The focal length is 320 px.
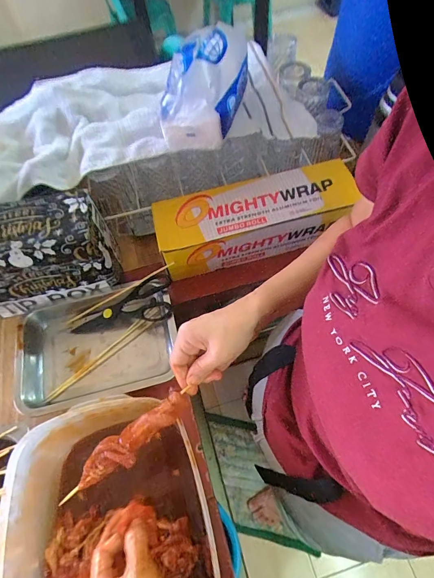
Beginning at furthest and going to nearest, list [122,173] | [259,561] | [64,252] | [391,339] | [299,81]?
1. [259,561]
2. [299,81]
3. [122,173]
4. [64,252]
5. [391,339]

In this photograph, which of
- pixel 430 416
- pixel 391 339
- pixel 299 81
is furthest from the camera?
pixel 299 81

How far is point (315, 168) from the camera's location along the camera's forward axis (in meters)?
0.59

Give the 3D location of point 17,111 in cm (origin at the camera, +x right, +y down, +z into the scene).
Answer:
(-38.2, -33.9, 62.0)

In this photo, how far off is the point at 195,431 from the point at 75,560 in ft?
0.67

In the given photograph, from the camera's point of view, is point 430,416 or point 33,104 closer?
point 430,416

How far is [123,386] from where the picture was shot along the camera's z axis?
50.0cm

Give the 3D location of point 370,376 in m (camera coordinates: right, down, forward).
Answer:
(0.112, 0.064, 0.237)

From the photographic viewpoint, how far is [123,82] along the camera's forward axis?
0.62m

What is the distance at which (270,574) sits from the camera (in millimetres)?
1017

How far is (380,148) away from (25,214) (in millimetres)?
470

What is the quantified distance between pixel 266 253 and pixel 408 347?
1.389ft

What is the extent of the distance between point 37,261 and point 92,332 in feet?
0.52

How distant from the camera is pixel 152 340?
0.57m

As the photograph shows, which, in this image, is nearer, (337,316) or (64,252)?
(337,316)

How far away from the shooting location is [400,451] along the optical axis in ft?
0.69

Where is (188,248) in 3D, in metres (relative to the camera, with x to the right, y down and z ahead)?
(-0.047, -0.067, 0.537)

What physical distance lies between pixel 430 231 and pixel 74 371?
53.4 cm

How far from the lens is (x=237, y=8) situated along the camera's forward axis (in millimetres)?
1857

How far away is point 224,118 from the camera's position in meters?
0.50

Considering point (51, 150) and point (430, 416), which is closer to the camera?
point (430, 416)

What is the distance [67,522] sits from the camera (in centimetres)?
42.4

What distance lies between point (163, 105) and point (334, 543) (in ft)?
2.23
